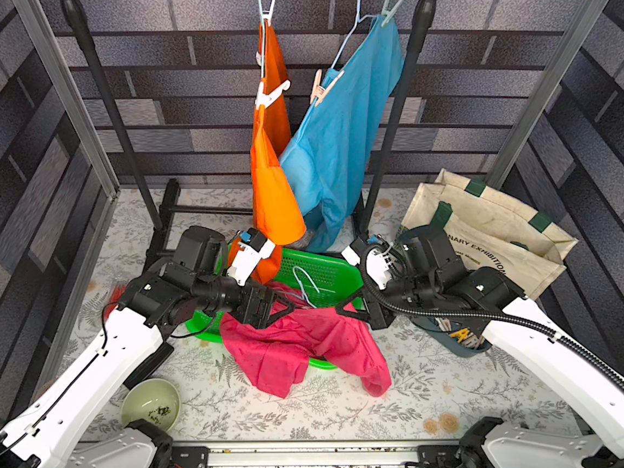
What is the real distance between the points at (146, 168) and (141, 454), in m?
0.824
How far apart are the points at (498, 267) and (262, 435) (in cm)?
62.1
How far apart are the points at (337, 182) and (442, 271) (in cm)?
29.7
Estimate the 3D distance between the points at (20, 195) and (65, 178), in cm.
18.3
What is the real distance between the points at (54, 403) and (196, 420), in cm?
45.2
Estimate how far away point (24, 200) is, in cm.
85.5
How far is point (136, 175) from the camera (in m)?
0.925
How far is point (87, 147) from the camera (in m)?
1.119
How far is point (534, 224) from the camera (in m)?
0.907
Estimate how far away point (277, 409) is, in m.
0.825
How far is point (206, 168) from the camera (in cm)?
122.6
